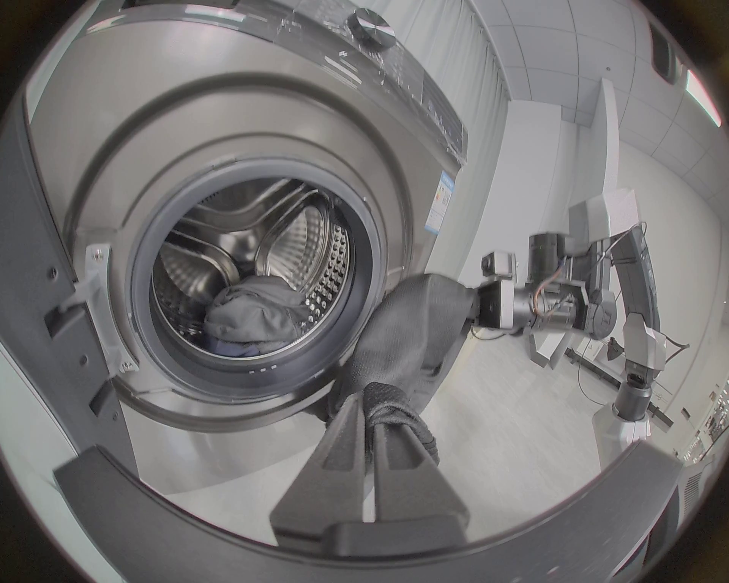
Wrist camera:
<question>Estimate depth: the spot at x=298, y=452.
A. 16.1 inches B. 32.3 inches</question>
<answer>A.</answer>
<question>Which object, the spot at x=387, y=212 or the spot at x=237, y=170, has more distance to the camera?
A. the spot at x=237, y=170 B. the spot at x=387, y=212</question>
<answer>B.</answer>
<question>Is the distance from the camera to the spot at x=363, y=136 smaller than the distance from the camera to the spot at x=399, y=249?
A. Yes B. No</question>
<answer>A.</answer>
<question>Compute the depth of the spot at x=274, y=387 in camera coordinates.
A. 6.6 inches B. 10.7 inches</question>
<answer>B.</answer>
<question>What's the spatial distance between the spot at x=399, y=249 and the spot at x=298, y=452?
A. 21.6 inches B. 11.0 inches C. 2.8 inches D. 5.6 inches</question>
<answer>A.</answer>
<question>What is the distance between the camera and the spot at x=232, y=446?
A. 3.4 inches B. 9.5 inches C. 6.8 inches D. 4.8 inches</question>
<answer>B.</answer>
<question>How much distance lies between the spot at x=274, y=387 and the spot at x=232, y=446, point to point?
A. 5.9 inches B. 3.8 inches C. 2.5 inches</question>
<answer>A.</answer>
